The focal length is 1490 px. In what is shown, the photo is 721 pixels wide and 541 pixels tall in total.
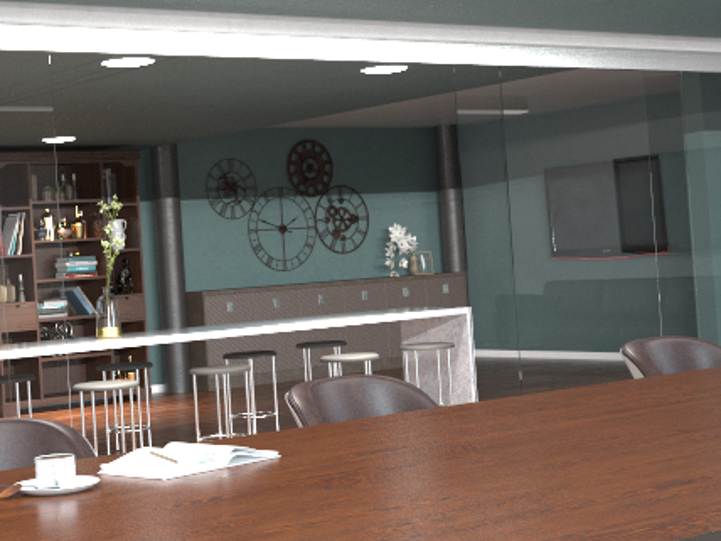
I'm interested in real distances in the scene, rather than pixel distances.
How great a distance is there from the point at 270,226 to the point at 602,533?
11438 mm

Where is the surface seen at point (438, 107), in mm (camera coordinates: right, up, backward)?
(644, 1356, -12433)

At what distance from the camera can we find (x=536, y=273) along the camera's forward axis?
6.98 m

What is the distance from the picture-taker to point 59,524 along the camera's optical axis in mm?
2127

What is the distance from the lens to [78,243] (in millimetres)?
11931

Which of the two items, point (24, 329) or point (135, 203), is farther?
point (135, 203)

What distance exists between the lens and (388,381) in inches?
149

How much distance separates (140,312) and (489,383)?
5516mm

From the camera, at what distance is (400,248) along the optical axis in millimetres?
14189

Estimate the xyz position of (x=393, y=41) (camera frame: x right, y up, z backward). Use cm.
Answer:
(14, 99, -645)

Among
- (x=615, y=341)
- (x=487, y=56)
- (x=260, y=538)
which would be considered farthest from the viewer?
(x=615, y=341)

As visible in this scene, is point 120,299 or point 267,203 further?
point 267,203

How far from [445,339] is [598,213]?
83.5 inches

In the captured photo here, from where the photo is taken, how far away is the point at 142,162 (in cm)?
1242

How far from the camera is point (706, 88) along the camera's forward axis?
7.80 m

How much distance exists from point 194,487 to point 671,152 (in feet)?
18.3

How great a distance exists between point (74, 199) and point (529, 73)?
5.49 meters

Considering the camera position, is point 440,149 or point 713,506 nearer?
point 713,506

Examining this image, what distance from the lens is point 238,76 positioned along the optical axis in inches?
309

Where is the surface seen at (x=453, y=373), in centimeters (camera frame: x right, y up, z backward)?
(56, -62, -913)

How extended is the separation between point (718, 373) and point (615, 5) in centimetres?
283

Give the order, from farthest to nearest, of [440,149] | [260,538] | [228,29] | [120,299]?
[440,149]
[120,299]
[228,29]
[260,538]

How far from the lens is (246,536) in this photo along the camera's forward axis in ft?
6.46
